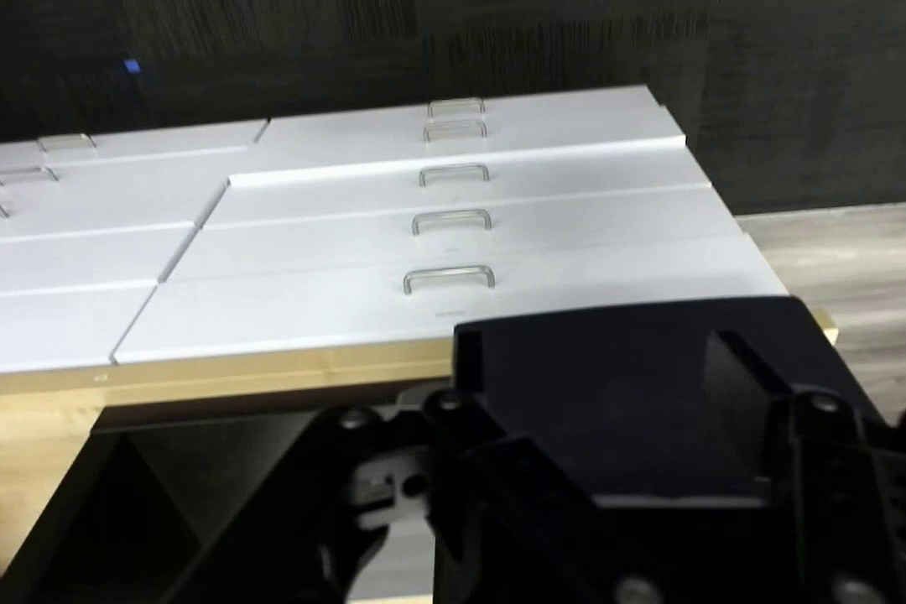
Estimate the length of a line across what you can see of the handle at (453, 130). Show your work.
Actual span ≈ 12.2 cm
Endpoints: (422, 132), (486, 128)
Apparent span = √((486 − 422)² + (132 − 128)²) = 64 px
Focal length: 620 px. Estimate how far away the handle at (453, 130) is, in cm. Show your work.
Depth = focal length × actual span / apparent span = 620 × 12.2 / 64 = 118.2 cm
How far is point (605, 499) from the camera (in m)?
0.409
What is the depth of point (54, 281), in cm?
85.7
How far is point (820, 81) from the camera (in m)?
1.429
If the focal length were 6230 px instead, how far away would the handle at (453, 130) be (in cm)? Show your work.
Depth = focal length × actual span / apparent span = 6230 × 12.2 / 64 = 1187.6 cm
